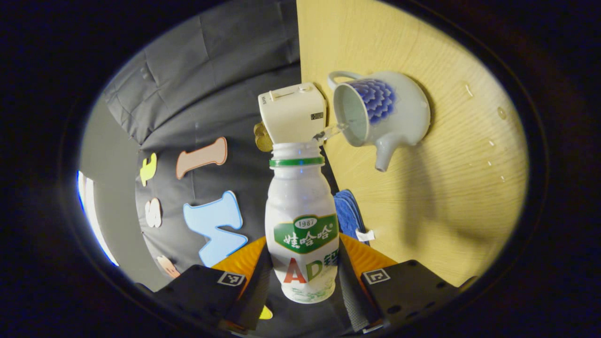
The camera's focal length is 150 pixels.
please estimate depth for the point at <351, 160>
376 millimeters.
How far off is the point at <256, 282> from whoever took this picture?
66 millimeters.
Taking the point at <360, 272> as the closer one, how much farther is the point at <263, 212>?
456 millimeters.
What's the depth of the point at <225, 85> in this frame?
636 millimeters.
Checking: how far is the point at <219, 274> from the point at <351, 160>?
379 millimeters.
